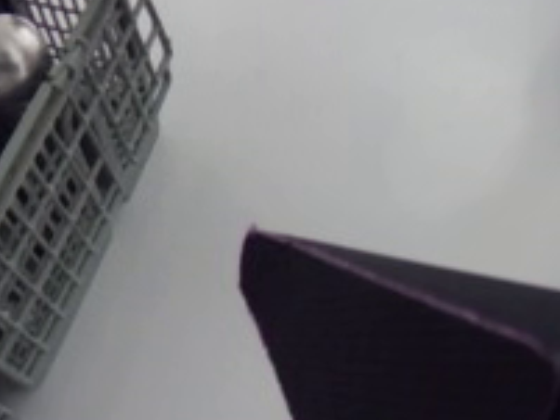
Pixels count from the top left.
pixel (296, 304) depth: 99 mm
viewer distance to pixel (57, 184): 206 mm
pixel (366, 318) z distance from camera: 82 mm
